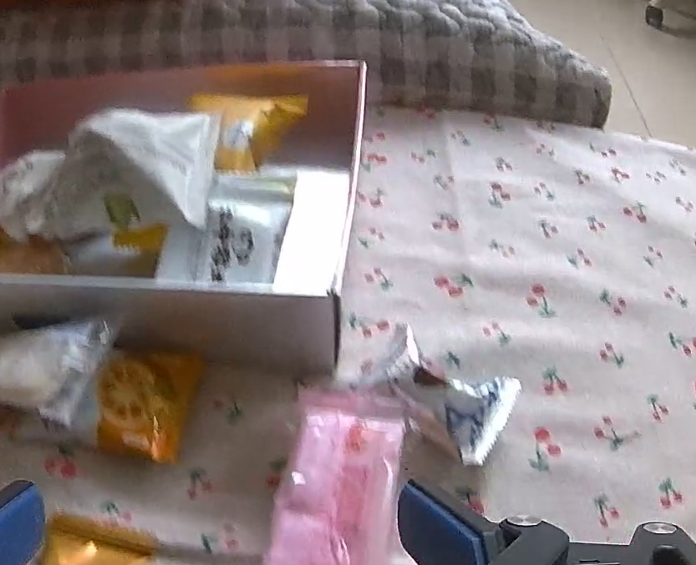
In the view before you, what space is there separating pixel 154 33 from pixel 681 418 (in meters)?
0.403

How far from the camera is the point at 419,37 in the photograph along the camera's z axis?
39.7cm

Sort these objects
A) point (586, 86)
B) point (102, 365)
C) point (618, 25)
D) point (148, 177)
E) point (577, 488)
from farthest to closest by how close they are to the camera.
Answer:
1. point (618, 25)
2. point (586, 86)
3. point (148, 177)
4. point (102, 365)
5. point (577, 488)

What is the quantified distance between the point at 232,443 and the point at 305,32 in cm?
29.1

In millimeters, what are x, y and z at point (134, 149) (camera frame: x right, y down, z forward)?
(-91, -60, 259)

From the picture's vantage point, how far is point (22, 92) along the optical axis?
1.234 ft

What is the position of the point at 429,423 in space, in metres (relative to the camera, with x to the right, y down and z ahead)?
(0.030, 0.050, 0.219)

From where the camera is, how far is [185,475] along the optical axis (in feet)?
0.710

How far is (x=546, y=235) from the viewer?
316mm

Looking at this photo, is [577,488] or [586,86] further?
[586,86]

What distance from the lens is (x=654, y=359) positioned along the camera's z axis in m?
0.258

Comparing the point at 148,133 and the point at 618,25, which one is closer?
the point at 148,133

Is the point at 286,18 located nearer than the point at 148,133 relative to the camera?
No

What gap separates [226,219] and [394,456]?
0.125m

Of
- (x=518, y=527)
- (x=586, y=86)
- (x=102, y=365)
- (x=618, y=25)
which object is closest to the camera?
(x=518, y=527)

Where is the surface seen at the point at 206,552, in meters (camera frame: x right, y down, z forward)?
(-0.046, 0.092, 0.194)

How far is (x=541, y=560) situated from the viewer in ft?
0.264

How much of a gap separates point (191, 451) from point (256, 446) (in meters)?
0.025

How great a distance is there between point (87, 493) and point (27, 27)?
0.387m

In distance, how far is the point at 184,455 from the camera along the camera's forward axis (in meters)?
0.223

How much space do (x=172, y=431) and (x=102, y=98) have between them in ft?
0.851

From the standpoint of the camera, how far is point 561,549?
8.3 centimetres

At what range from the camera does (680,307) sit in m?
0.281
